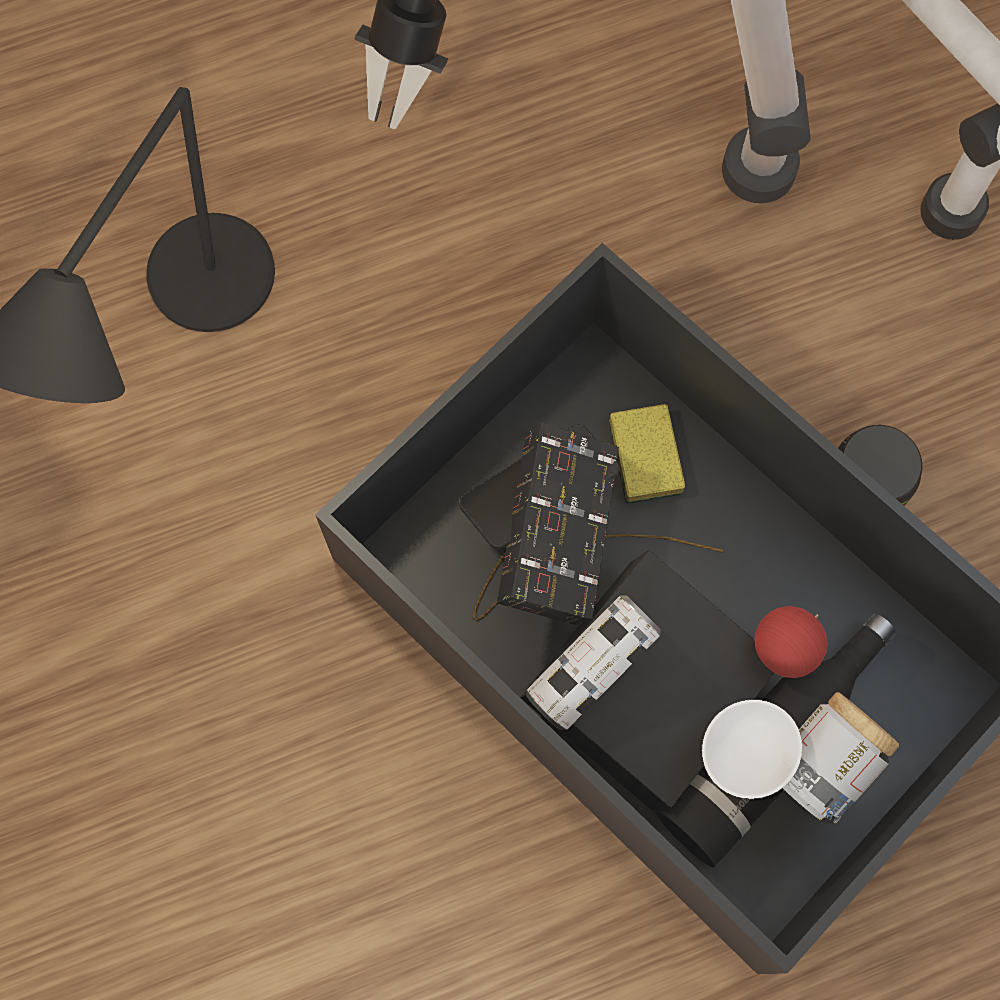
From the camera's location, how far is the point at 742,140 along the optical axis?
176.9 cm

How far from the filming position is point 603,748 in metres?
1.505

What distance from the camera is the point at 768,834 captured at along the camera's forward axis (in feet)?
5.172

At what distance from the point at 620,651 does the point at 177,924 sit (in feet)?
1.713

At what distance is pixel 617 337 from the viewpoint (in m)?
1.717

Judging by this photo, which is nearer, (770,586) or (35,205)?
(770,586)

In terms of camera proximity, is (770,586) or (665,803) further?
(770,586)

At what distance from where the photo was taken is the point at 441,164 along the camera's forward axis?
5.903 ft

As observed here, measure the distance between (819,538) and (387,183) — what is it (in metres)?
0.629

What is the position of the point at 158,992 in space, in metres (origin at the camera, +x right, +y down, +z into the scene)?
(-0.334, 0.481, 1.535)

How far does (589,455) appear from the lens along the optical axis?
5.144 ft

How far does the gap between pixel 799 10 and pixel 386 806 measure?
3.416 ft

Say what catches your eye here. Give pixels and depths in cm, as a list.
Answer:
- bowl [752, 749]: 148.4 cm
- box [558, 525]: 153.6 cm

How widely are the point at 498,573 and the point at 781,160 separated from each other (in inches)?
21.85

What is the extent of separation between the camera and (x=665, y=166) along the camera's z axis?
5.901 feet

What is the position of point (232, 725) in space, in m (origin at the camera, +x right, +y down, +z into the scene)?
(-0.274, 0.231, 1.611)

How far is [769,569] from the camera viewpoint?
1.656m

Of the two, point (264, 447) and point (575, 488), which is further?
point (264, 447)
